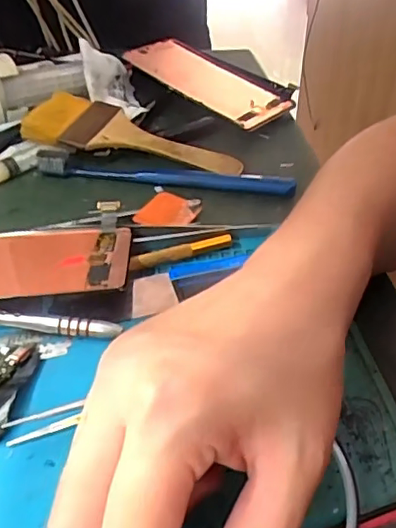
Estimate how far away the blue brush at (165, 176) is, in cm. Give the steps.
Edges: (38, 160), (296, 186)
Real size parallel to the image plane ≈ 19.0 cm
Size in the image = √((296 − 38)² + (186 − 160)²) = 259 px
Focal length ≈ 550 px
Depth = focal length × real size / size in the image = 550 × 19.0 / 259 = 40.3 cm
